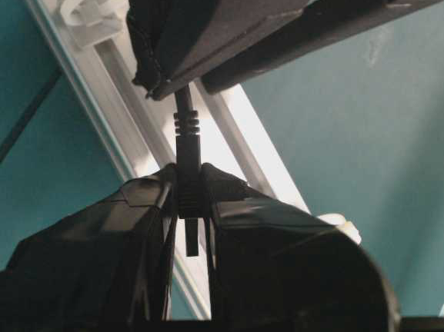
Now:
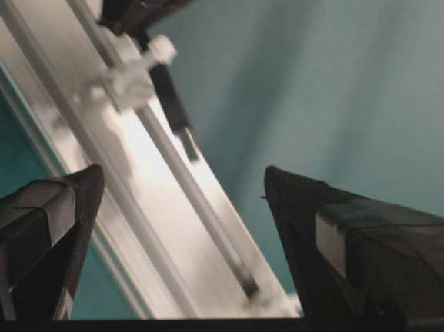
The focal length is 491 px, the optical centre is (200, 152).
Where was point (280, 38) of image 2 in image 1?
out of view
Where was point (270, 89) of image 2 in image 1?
[432, 200]
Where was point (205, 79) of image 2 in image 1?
[360, 194]
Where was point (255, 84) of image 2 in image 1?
[416, 195]
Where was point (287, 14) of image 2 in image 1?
out of view
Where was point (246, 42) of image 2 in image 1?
[408, 145]
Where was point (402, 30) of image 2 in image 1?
out of view
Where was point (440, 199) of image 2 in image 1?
out of view
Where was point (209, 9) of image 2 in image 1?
[368, 109]
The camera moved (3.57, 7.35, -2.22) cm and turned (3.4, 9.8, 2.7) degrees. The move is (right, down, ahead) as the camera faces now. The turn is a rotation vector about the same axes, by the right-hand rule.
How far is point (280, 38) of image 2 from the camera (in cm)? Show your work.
Same point in image 1: out of view, so can't triangulate
Estimated depth ≈ 30.5 cm
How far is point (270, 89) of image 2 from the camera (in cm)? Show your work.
Same point in image 1: (432, 200)
Lens distortion: small
Without the rotation = (432, 200) rotated by (-3.4, -9.8, -2.7) degrees = (340, 217)
Disparity in y = 217 − 89 = 128 px
Pixels from centre = 217 − 152 = 65 px
Depth = (focal length × move down − pixels from centre × move ahead) / disparity = (491 × 7.35 − 65 × (-2.22)) / 128 = (3608.85 − (-144.3)) / 128 = 3753.15 / 128 = 29.3 cm
